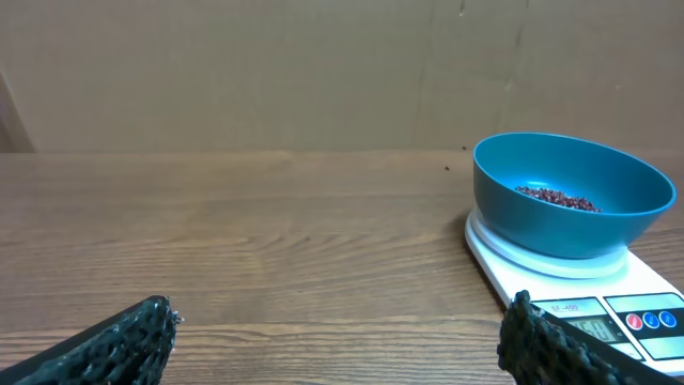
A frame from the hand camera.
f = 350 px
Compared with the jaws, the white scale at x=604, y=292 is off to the right.
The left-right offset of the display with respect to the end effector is 20.4 centimeters to the right.
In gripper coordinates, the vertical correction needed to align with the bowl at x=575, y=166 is 7.2 centimeters down.
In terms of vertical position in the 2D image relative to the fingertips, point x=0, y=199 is further up.
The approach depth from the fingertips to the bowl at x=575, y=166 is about 29.4 centimeters.
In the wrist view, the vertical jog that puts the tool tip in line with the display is 14.3 centimeters down.
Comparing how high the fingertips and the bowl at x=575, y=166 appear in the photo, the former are lower.
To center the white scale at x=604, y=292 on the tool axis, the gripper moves 22.7 centimeters to the right and 13.6 centimeters down.
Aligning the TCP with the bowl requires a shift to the right.
